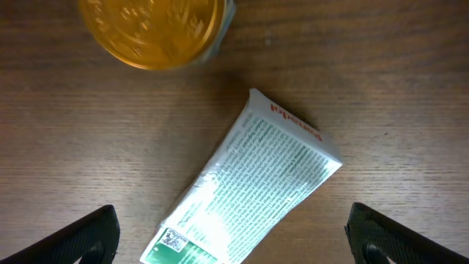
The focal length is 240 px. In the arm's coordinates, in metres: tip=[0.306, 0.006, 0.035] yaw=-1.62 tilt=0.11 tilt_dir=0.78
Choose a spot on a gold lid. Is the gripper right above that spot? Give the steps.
Gold lid: at (157, 33)
Going straight down, the gripper lands at: (236, 190)
Error right in the picture ≈ -0.021 m
Error up in the picture ≈ 0.068 m
Picture right, in the arm's axes = (cos(yaw), sin(yaw)) = (cos(-1.62), sin(-1.62)) = (-0.049, -0.999)
Picture up, in the arm's axes = (-sin(yaw), cos(yaw)) = (0.999, -0.049)
Move = error right · picture right + error up · picture up = -0.021 · (-0.049, -0.999) + 0.068 · (0.999, -0.049) = (0.069, 0.018) m
New position = tip + move = (0.306, 0.006) + (0.069, 0.018) = (0.375, 0.024) m
Distance to move = √(0.069² + 0.018²) = 0.071 m
Lined up (within 0.02 m)? 0.071 ≥ 0.02, so no
